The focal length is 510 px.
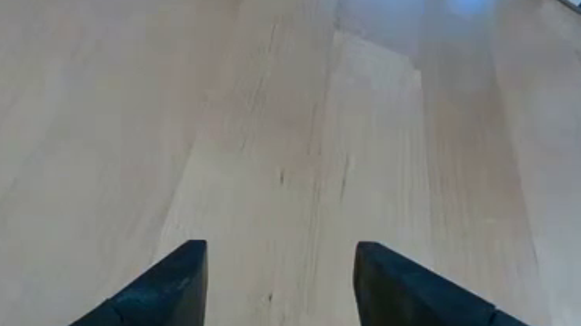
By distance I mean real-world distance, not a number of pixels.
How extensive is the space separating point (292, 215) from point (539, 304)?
0.097 meters

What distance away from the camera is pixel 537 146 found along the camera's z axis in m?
0.258

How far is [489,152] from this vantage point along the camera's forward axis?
0.786ft

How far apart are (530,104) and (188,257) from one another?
24.0 cm

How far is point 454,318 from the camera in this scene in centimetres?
7.2

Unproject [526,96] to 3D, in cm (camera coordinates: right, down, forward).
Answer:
(12.2, -3.5, 28.4)

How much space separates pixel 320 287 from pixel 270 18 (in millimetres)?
134

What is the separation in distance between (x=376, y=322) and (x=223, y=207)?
8.2 centimetres

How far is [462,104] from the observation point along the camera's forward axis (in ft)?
0.841

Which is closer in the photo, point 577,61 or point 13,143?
point 13,143

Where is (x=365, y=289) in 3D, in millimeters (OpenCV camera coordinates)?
(14, 24, 98)

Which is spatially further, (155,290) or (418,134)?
(418,134)

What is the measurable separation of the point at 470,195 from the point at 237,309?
11.7cm

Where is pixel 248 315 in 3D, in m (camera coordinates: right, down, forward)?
(-0.012, 0.044, 0.144)

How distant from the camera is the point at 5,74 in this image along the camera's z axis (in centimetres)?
16.1

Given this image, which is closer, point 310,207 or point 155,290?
point 155,290

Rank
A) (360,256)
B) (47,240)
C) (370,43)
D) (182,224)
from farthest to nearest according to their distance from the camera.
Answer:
(370,43) > (182,224) > (47,240) > (360,256)

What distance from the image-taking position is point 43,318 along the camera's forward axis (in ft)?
0.396

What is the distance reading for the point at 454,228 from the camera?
0.201m

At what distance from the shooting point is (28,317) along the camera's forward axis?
0.392 ft

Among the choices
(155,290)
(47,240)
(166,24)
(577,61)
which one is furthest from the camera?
(577,61)

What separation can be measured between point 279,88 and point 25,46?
9.8cm

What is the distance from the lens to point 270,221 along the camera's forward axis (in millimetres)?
168
